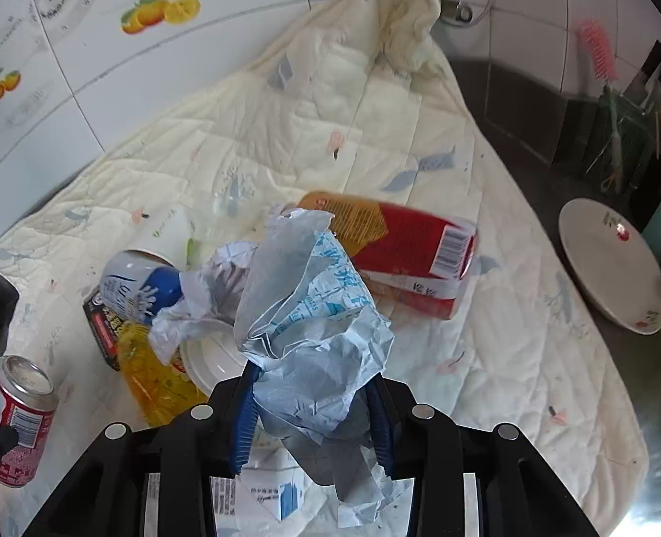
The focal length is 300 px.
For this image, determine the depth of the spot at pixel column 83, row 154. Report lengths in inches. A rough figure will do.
11 in
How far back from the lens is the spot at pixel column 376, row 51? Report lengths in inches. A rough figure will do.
9 in
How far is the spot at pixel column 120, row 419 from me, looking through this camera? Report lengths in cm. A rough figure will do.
19 cm
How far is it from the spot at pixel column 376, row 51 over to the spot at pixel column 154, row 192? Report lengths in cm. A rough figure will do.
31 cm
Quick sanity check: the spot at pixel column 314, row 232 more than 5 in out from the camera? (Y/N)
N
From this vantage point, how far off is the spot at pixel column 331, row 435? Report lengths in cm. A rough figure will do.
9 cm
